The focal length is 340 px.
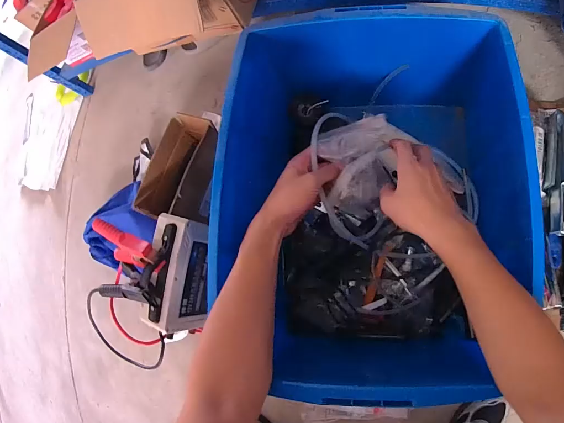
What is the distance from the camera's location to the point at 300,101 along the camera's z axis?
69.3cm

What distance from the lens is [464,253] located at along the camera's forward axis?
1.027ft

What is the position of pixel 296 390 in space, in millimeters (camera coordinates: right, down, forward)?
(8, 214, 372)

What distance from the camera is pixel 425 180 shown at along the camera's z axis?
1.236ft

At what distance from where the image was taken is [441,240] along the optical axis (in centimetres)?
33.7

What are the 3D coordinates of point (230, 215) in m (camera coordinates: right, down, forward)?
(-0.072, 0.005, 0.470)

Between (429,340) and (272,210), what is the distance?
0.389m

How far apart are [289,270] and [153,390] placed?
0.564 m

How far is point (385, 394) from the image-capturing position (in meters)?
0.347

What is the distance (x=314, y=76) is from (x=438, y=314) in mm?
523

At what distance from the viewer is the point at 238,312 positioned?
0.370m

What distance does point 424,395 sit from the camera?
331 millimetres

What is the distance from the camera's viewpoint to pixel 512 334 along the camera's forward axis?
249 millimetres

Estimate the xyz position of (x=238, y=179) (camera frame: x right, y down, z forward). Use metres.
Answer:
(-0.065, -0.046, 0.496)

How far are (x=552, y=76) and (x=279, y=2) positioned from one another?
689 mm

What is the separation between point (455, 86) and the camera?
546 mm

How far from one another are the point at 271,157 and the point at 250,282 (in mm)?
269
